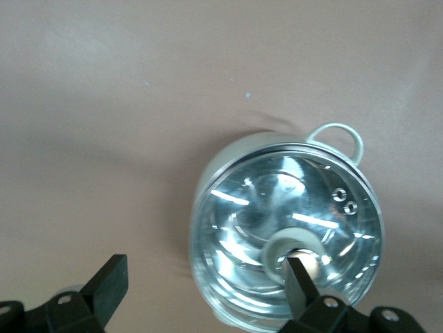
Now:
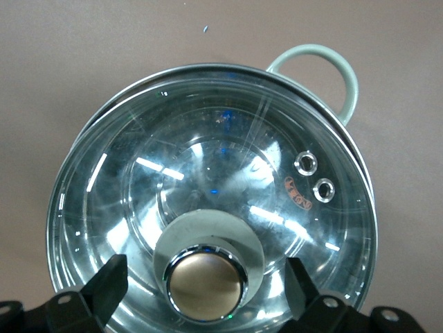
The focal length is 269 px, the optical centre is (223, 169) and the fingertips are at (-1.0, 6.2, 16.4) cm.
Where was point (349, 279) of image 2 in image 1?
[367, 256]
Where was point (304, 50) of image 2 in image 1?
[331, 126]
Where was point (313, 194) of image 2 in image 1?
[344, 210]
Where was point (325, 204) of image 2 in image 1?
[351, 215]
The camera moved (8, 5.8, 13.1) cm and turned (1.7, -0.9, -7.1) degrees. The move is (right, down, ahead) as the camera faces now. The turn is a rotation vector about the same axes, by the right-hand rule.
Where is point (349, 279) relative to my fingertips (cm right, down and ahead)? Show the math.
Same point in image 1: (367, 256)
Lens distortion: small, but the parallax is too slight for a reliable depth
Depth by eye ≈ 20.4 cm
Right of the camera = (x - centre x) × depth / focal length = (349 - 223) × 20.4 / 269 = 9.6 cm
Down from the camera = (y - centre y) × depth / focal length = (279 - 169) × 20.4 / 269 = 8.3 cm
From the fingertips = (right, down, depth) - fingertips = (9.6, 8.3, 20.4) - (-1.0, 6.2, 16.4) = (10.6, 2.1, 4.0) cm
Would the fingertips close on that exact spot? no
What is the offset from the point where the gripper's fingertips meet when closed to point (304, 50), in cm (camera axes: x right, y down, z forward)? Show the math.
Same point in image 1: (331, 126)
Lens distortion: small
With the camera's turn undone = (331, 126) rotated by (-1.7, 0.9, 7.1) degrees = (340, 148)
Disparity in y = 148 - 50 = 98 px
Pixels from centre = 148 - 169 = -21 px
Depth = (focal length × move down - pixels from centre × move ahead) / disparity = (269 × 5.8 - (-21) × 13.1) / 98 = (1560.2 - (-275.1)) / 98 = 1835.3 / 98 = 18.7 cm
Right of the camera = (x - centre x) × depth / focal length = (304 - 223) × 18.7 / 269 = 5.6 cm
Down from the camera = (y - centre y) × depth / focal length = (50 - 169) × 18.7 / 269 = -8.3 cm
From the fingertips = (right, down, depth) - fingertips = (5.6, -8.3, 18.7) - (-1.0, 6.2, 16.4) = (6.6, -14.5, 2.3) cm
Would the fingertips close on that exact spot? no
